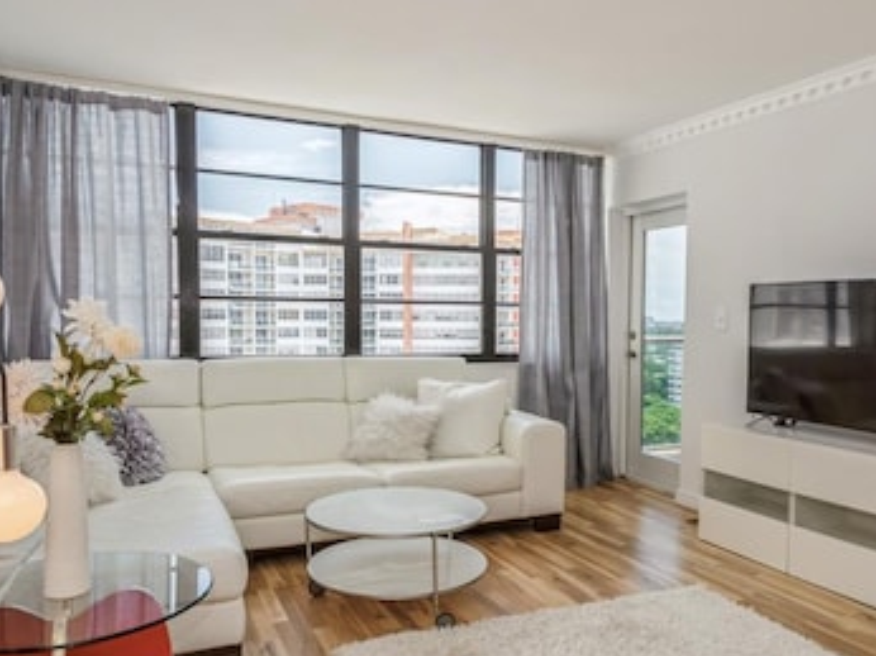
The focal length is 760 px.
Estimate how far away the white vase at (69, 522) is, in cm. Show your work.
Edge pixels: (67, 444), (67, 601)
Actual span ≈ 38.7 cm
Span in the image = 601 - 444 = 157 px
Distance = focal length * actual span / span in the image = 760 * 38.7 / 157 = 187.3 cm
